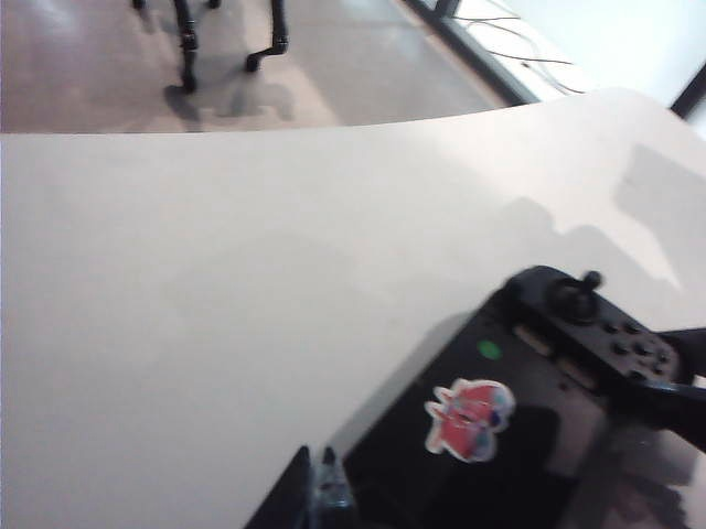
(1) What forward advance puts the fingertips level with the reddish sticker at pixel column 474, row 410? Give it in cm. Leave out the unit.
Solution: 10.7
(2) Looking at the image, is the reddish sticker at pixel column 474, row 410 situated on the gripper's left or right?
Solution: right
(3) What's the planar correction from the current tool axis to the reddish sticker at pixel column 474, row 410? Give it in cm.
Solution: 6.0 right, 9.2 down
